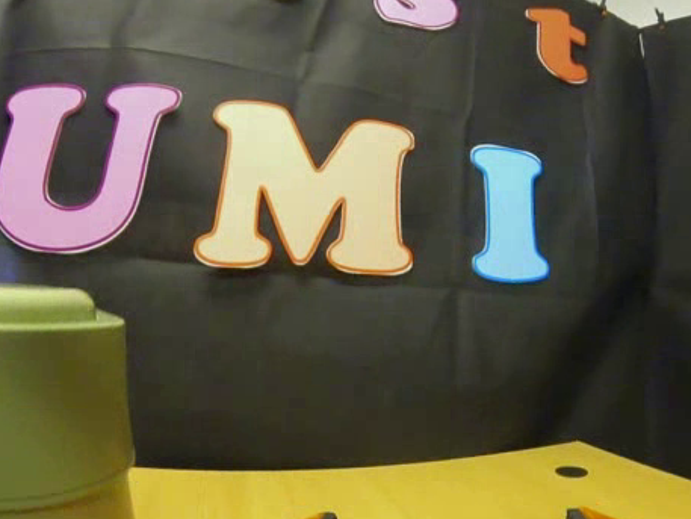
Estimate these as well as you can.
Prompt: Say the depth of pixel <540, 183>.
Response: 84.7 cm.

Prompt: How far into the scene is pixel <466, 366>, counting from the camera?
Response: 76.4 cm.

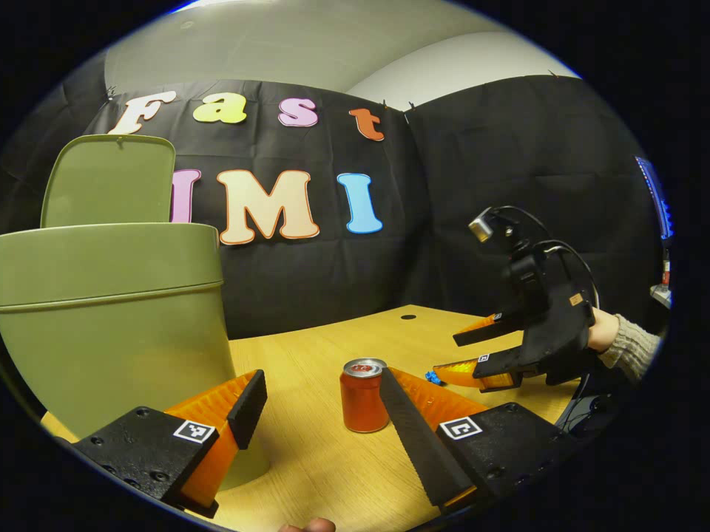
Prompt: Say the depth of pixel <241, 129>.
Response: 66.7 cm.

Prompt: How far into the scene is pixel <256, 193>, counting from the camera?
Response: 68.8 cm.

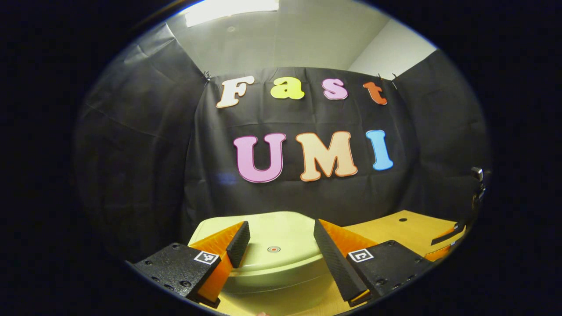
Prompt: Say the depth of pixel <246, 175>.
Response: 75.1 cm.

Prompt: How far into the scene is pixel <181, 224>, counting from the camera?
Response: 59.9 cm.

